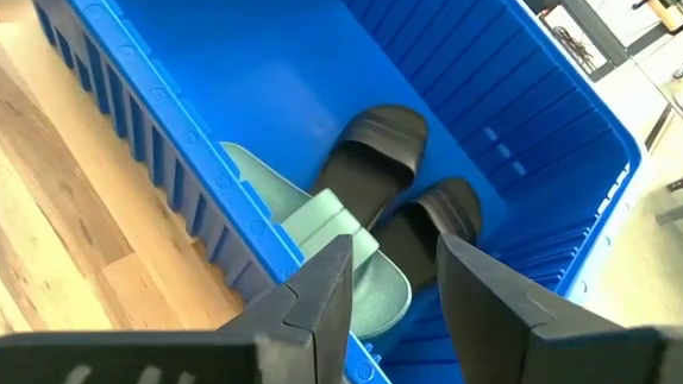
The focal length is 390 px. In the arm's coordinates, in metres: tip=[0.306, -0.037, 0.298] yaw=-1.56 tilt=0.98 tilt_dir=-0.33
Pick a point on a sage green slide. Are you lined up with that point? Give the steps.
Sage green slide: pixel (315, 219)
Spot straight below the gripper: (222, 362)
Offset right in the image ≈ 0.046 m
Offset up in the image ≈ 0.111 m
Image right, in the arm's axes = (cos(yaw), sin(yaw)) = (cos(-1.56), sin(-1.56)) = (0.011, -1.000)
Image up, in the arm's axes = (-sin(yaw), cos(yaw)) = (1.000, 0.011)
Move = offset right · image right + offset up · image up = 0.046 · (0.011, -1.000) + 0.111 · (1.000, 0.011) = (0.112, -0.045) m
Goal = tip + move = (0.306, -0.037) + (0.112, -0.045) = (0.418, -0.082) m
Length of the move = √(0.112² + (-0.045)²) = 0.121 m
Lined up (within 0.02 m)? 0.121 ≥ 0.02, so no
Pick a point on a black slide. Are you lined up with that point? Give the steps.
Black slide: pixel (369, 171)
Spot straight below the gripper: (222, 362)
Offset right in the image ≈ 0.128 m
Offset up in the image ≈ 0.216 m
Image right, in the arm's axes = (cos(yaw), sin(yaw)) = (cos(-1.56), sin(-1.56)) = (0.011, -1.000)
Image up, in the arm's axes = (-sin(yaw), cos(yaw)) = (1.000, 0.011)
Move = offset right · image right + offset up · image up = 0.128 · (0.011, -1.000) + 0.216 · (1.000, 0.011) = (0.217, -0.126) m
Goal = tip + move = (0.306, -0.037) + (0.217, -0.126) = (0.523, -0.163) m
Length of the move = √(0.217² + (-0.126)²) = 0.251 m
Lined up (within 0.02 m)? 0.251 ≥ 0.02, so no
